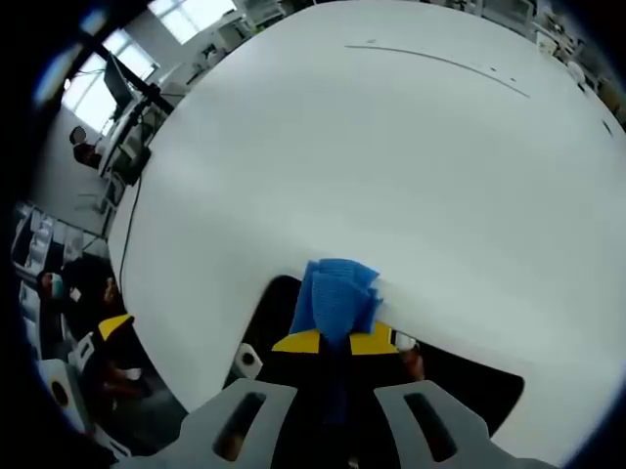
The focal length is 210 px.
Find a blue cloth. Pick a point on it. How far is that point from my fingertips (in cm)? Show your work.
Where the fingertips would meet: at (343, 323), depth ≈ 12.8 cm
Blue cloth: at (337, 303), depth ≈ 10.4 cm
Forward = object depth − fingertip depth = 10.4 − 12.8 = -2.4 cm
Right of the fingertips ≈ -0.5 cm
Down from the fingertips ≈ -2.2 cm
Distance = √(forward² + right² + down²) = √((-2.4)² + (-0.5)² + (-2.2)²) = 3.3 cm
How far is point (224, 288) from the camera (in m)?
0.17
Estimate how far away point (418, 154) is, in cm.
15.2
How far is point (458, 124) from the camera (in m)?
0.15
